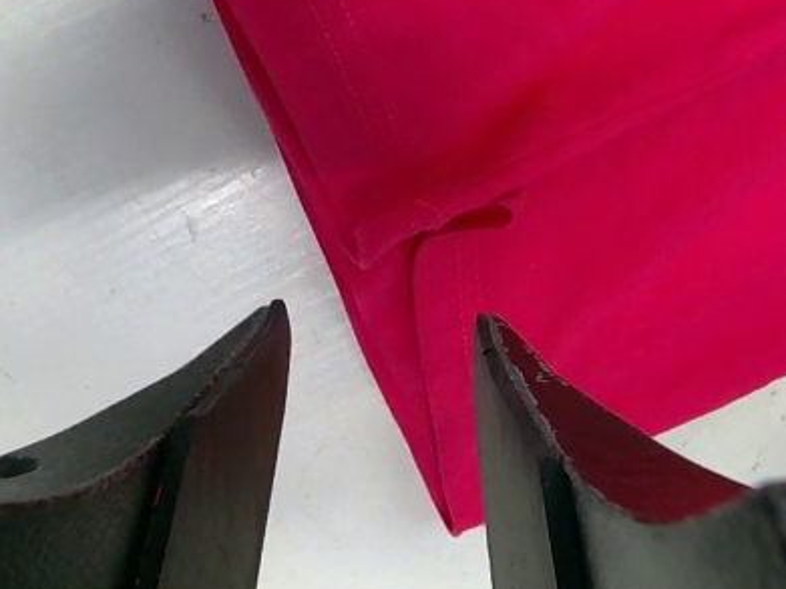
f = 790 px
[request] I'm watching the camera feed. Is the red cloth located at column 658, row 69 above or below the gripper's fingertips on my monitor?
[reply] above
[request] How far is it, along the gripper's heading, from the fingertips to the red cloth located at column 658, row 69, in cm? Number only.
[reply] 8.9
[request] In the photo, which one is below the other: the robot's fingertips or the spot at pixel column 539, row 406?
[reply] the spot at pixel column 539, row 406
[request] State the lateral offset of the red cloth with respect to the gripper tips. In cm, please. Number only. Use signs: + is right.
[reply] +7.1
